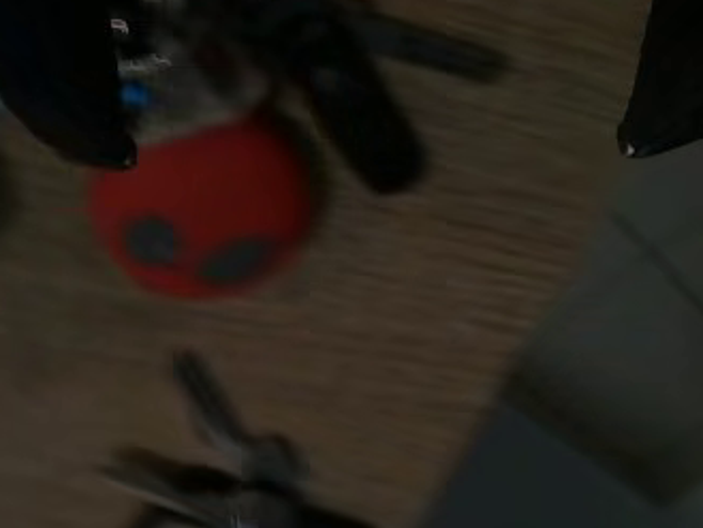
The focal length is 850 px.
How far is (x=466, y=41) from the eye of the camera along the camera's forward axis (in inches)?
5.87

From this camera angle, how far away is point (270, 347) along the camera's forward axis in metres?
0.191

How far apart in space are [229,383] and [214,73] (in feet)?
0.277

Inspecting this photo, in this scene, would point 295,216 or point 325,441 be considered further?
point 325,441

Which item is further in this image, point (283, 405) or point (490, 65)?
point (283, 405)

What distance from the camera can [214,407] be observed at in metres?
0.200

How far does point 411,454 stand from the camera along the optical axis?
0.222m

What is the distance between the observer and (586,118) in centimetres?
16.3

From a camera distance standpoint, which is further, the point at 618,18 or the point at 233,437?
the point at 233,437

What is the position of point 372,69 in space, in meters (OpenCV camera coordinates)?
(0.004, -0.034, 0.149)

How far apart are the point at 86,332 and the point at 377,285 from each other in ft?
0.209

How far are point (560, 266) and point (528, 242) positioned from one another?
0.011 meters

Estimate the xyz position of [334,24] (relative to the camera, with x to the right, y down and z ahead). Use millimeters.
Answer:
(-3, -40, 141)

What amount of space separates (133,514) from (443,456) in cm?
8.3

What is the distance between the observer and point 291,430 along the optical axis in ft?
0.687

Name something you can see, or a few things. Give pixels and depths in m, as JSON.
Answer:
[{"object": "round red fob", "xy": [199, 202], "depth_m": 0.144}]

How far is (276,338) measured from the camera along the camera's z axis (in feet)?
0.622

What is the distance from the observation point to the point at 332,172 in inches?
6.41
